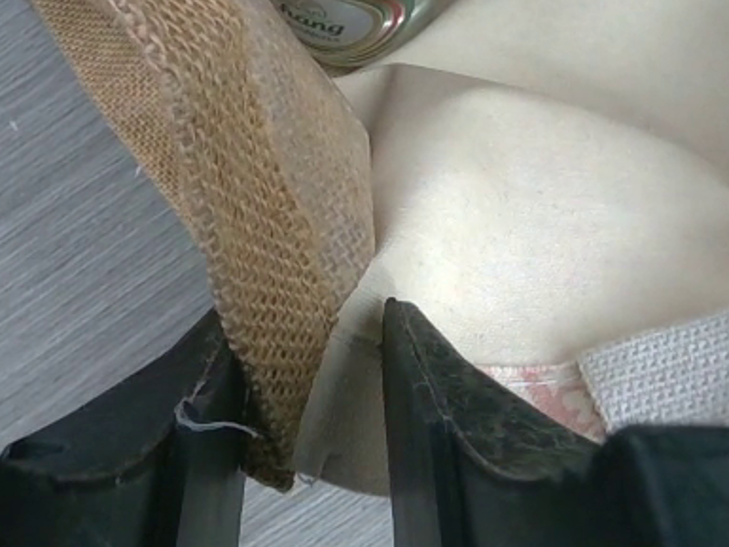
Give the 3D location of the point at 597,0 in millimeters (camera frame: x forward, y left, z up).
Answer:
(235, -74, 87)

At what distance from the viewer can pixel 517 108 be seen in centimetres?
19.7

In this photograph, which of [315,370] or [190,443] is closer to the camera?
[190,443]

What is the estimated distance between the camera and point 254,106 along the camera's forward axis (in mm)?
122

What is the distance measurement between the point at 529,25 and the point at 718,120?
64mm

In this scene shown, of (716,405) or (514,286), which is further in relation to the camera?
(514,286)

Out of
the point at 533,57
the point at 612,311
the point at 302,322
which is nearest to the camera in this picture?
the point at 302,322

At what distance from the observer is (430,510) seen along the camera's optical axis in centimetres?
7.6

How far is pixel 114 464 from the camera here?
0.217ft

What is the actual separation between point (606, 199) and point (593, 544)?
0.158m

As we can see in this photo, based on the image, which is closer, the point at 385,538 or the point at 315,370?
the point at 315,370

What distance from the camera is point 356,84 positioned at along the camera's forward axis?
23.4cm

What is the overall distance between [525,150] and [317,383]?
0.092m

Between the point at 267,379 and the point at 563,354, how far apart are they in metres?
0.070

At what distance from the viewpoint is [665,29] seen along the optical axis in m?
0.232

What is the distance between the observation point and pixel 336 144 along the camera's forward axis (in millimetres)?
153

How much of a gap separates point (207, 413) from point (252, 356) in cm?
3.0

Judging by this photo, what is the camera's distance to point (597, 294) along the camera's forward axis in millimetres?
171

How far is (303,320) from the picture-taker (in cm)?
13.0

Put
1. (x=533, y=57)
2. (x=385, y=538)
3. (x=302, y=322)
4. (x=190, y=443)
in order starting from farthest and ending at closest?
1. (x=385, y=538)
2. (x=533, y=57)
3. (x=302, y=322)
4. (x=190, y=443)

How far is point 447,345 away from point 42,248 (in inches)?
8.43

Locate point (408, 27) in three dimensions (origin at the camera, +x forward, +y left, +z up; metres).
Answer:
(0.230, -0.014, 0.077)

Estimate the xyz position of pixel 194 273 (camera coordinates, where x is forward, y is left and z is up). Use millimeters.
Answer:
(276, 64, 0)
